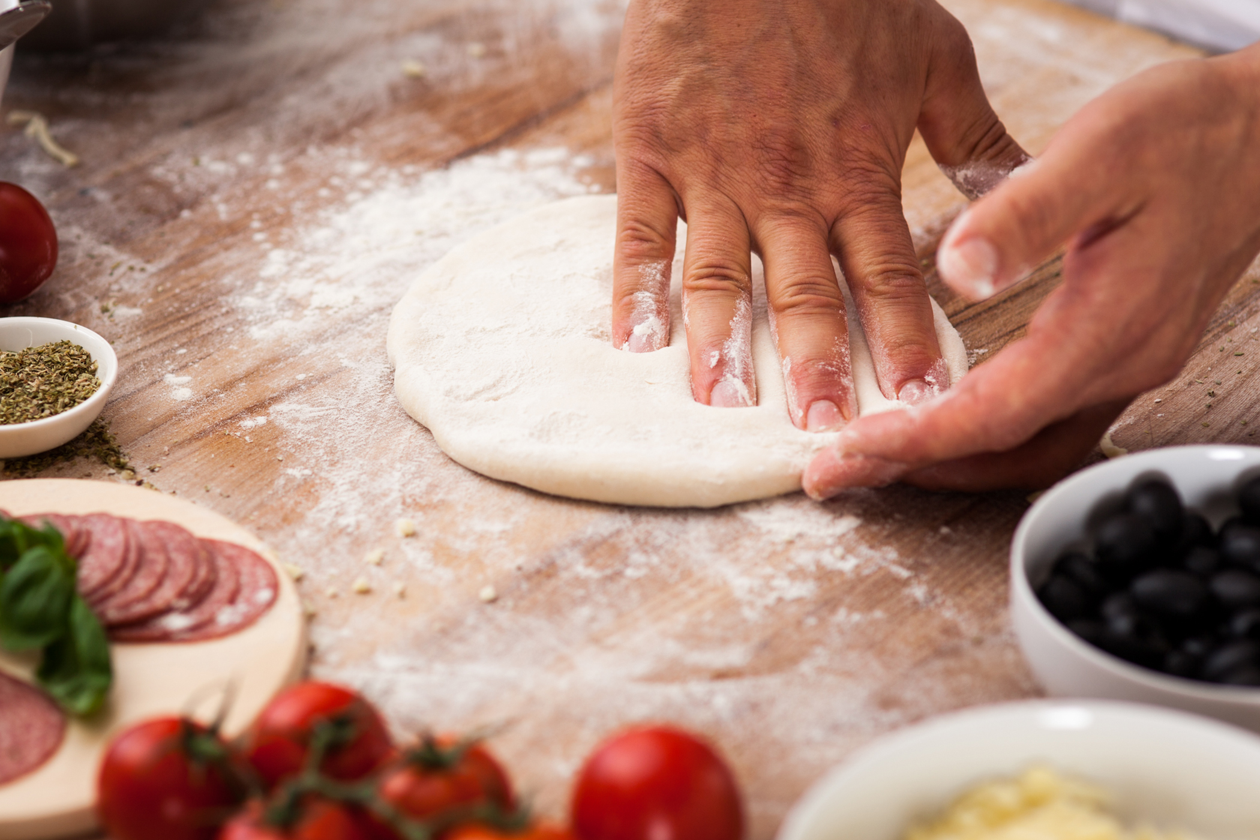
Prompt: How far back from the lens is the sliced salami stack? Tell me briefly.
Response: The depth is 19.4 inches.

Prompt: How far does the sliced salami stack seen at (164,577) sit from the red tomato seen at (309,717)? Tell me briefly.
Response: Estimated: 3.8 inches.

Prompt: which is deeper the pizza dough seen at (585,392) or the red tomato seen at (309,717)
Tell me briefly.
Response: Looks like the pizza dough.

